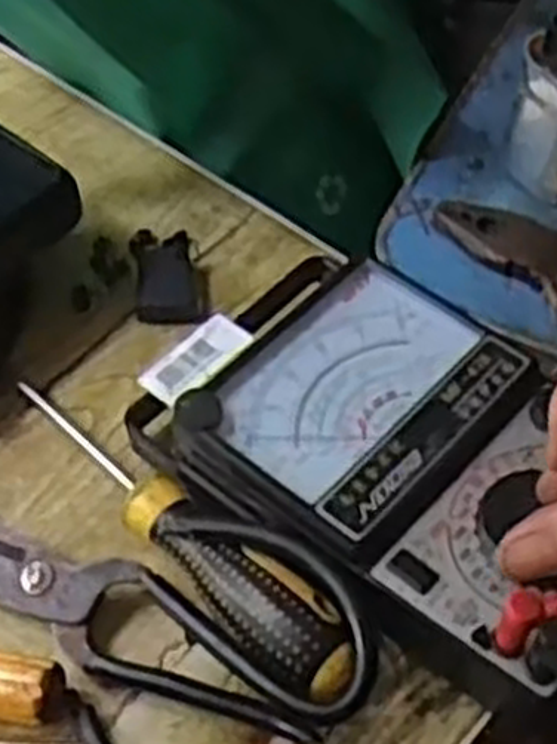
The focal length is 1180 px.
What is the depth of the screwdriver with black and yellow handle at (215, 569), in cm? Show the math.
Opposite edges: (26, 382), (340, 697)
True span ~ 16.4 cm
Apparent span = sqrt((340 - 26)**2 + (697 - 382)**2) = 445 px
Depth = focal length * true span / apparent span = 1180 * 16.4 / 445 = 43.5 cm
